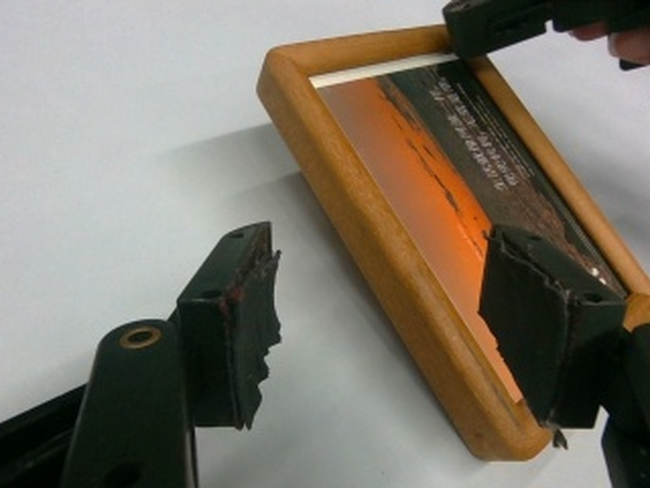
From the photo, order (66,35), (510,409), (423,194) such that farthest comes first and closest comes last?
(66,35) → (423,194) → (510,409)

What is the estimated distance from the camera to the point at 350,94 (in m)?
0.18

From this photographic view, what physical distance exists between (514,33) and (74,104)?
0.678ft

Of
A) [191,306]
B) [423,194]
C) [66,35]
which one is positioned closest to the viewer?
[191,306]

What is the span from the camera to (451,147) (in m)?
0.19

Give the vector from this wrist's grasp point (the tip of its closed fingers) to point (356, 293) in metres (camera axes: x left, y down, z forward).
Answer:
(0.000, 0.013, 0.070)

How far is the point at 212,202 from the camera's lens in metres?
0.20

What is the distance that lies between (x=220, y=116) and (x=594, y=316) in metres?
0.21

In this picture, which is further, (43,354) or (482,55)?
(482,55)

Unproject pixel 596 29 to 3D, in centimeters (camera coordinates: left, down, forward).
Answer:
(-11.3, -8.9, 17.8)

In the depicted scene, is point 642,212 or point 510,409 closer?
point 510,409

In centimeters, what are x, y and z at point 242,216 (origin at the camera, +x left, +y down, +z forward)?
(3.6, -1.2, 19.5)

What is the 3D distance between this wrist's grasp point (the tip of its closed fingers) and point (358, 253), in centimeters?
4.6

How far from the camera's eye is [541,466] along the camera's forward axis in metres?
0.15

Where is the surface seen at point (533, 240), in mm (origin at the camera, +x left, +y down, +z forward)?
(-44, -1, 92)

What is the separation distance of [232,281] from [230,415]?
0.02 meters

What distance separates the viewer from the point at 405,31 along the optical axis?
0.656 feet

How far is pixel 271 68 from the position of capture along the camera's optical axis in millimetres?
167

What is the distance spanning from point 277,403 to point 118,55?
211 mm

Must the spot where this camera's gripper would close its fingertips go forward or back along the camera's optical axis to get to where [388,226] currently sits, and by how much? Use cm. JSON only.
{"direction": "forward", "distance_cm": 3.7}

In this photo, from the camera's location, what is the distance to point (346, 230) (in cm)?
16.0

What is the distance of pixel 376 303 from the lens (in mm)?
182

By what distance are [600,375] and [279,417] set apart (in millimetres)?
102

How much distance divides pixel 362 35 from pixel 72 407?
0.18 meters

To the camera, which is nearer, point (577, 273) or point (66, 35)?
point (577, 273)

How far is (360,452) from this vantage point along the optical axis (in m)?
0.14

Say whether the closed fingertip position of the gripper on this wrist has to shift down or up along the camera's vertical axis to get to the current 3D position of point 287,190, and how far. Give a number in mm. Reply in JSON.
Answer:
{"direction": "up", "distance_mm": 33}
